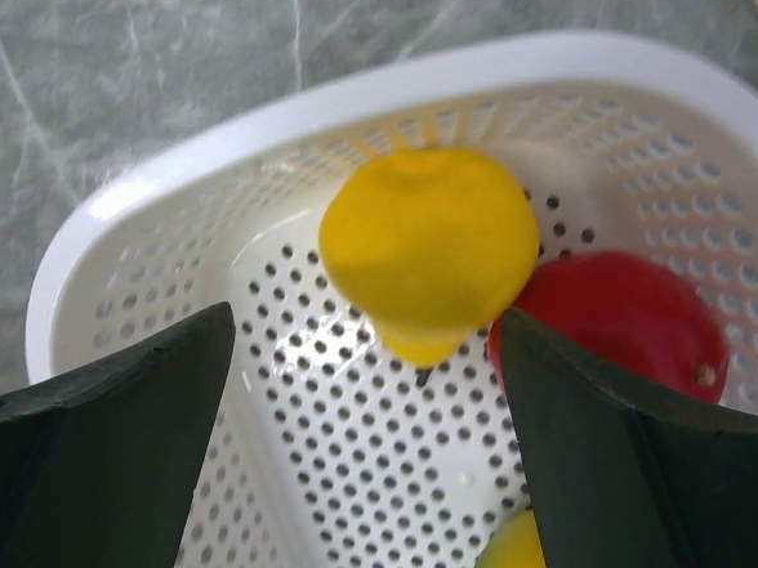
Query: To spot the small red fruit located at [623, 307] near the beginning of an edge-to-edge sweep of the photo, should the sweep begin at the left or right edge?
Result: right
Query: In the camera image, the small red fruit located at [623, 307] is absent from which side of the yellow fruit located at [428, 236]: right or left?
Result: left
